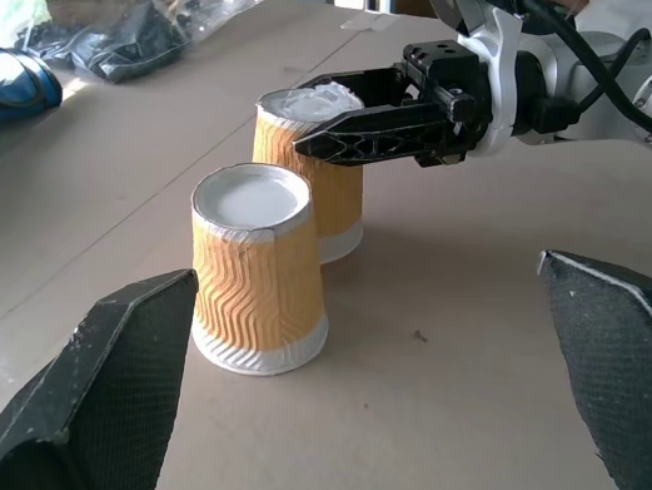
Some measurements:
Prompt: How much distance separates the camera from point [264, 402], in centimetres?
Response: 23.3 cm or so.

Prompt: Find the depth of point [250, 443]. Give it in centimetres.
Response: It's about 21.7 cm away.

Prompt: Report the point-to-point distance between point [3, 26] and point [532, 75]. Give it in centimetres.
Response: approx 61.0 cm

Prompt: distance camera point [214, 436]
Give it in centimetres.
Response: That's 21.9 cm.

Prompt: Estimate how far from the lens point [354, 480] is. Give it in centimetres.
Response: The camera is 20.6 cm from point [354, 480].

